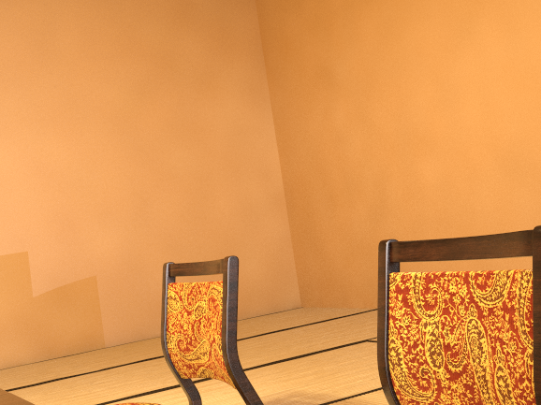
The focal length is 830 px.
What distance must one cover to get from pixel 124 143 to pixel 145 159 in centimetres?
18

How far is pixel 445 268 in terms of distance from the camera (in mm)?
4680

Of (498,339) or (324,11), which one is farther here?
(324,11)

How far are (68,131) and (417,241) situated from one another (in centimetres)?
420

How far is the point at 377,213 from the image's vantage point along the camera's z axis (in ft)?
17.0

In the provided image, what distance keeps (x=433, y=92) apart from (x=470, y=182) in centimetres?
56

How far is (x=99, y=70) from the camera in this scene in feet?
18.2

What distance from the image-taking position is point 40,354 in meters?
5.18

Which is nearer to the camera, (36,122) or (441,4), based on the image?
(441,4)

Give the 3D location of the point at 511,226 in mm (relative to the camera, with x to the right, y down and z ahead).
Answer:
(1221, 123, 4203)

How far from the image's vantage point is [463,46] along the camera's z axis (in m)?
4.35

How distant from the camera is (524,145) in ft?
13.3

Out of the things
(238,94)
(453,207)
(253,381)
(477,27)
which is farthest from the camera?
(238,94)

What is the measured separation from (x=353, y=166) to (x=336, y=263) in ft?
2.34

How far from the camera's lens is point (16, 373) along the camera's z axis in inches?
187

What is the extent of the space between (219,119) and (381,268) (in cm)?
441

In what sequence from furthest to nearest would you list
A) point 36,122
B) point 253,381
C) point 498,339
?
point 36,122
point 253,381
point 498,339

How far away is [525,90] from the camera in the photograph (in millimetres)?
4021

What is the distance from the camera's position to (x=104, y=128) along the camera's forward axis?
5529 millimetres

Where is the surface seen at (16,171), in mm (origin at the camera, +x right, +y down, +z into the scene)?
(-1598, -194, 5222)

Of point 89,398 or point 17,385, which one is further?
point 17,385

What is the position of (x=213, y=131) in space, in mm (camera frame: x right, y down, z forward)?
(-403, -506, 5914)

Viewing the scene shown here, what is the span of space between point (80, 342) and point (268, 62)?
2.42 m
